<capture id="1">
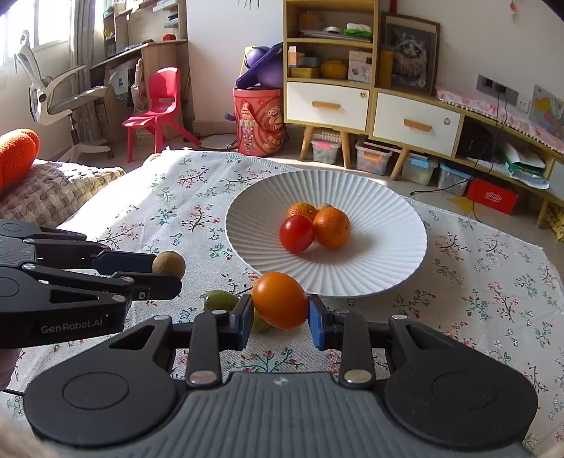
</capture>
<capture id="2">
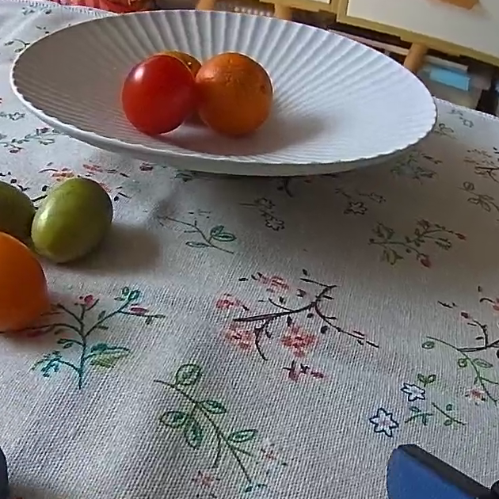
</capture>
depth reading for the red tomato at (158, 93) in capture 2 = 25 centimeters
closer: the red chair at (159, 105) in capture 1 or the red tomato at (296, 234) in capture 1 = The red tomato
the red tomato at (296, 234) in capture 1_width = 4 centimeters
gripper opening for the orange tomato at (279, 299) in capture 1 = 3 centimeters
